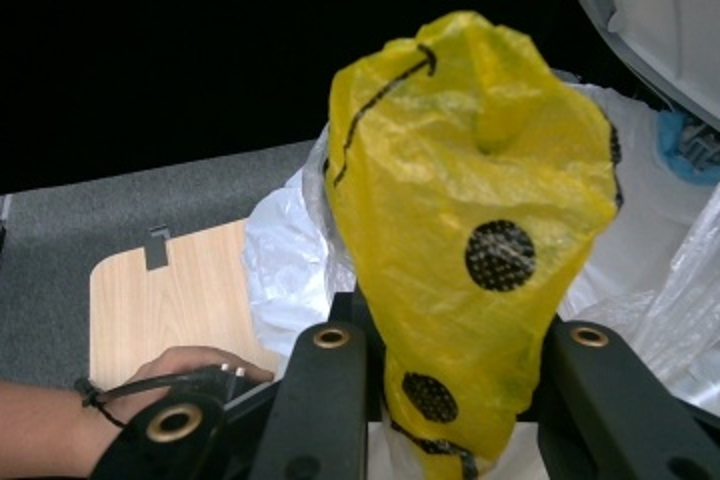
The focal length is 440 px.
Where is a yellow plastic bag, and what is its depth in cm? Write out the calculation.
Position in the image: (471, 189)
Endpoints: (356, 276), (614, 202)
Size in the image = sqrt((614 - 356)^2 + (276 - 202)^2) = 268 px
Actual size ≈ 4.1 cm
Distance = focal length * actual size / size in the image = 440 * 4.1 / 268 = 6.7 cm
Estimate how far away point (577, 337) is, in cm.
7.6
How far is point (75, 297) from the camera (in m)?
1.150
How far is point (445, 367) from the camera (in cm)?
6.9
